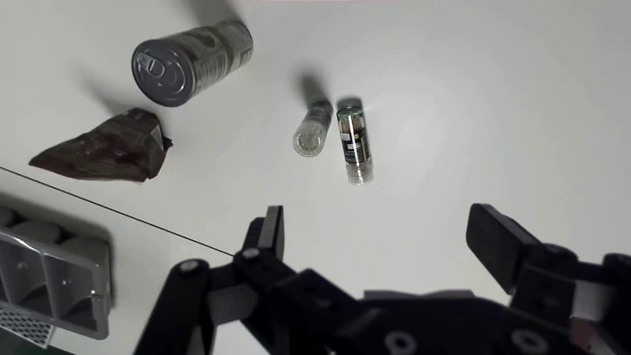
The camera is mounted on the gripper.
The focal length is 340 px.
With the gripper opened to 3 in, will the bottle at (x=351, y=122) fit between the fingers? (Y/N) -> Y.
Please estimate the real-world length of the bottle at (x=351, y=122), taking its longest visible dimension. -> 5.4 in.
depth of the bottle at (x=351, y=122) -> 21.4 in.
